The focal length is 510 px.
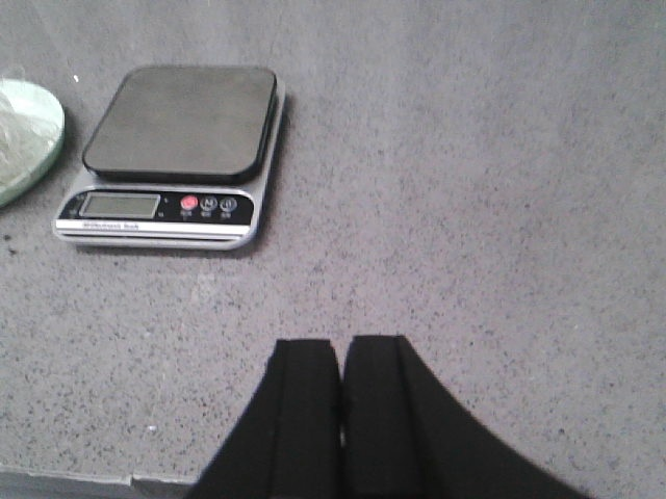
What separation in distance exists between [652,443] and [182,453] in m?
0.259

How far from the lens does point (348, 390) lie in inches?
3.62

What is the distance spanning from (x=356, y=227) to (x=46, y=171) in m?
0.264

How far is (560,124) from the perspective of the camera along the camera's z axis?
0.458 metres

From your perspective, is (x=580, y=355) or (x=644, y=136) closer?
(x=580, y=355)

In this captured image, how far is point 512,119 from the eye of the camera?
0.465 metres

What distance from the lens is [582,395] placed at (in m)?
0.301

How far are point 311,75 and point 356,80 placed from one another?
0.046m

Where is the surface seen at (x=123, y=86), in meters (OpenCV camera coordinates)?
(-0.180, -0.132, 0.450)

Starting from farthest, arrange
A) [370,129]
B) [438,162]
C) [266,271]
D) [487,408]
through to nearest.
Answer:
[370,129], [438,162], [266,271], [487,408]

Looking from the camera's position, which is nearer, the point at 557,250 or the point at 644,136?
the point at 557,250

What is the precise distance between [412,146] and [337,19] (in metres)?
0.233

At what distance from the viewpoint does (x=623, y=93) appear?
484mm

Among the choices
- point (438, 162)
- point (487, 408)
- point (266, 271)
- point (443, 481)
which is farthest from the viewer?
point (438, 162)

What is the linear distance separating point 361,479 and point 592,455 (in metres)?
0.263

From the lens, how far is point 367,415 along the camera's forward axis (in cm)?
8.4

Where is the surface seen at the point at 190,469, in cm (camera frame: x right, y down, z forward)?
(-7.5, 12.6, 28.1)

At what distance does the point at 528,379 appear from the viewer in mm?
307

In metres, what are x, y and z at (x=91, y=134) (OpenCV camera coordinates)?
(-0.216, -0.093, 0.467)

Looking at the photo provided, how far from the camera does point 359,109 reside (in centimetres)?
48.0

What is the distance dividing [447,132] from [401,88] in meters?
0.076

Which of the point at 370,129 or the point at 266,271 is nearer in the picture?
the point at 266,271

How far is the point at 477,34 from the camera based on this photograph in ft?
1.836
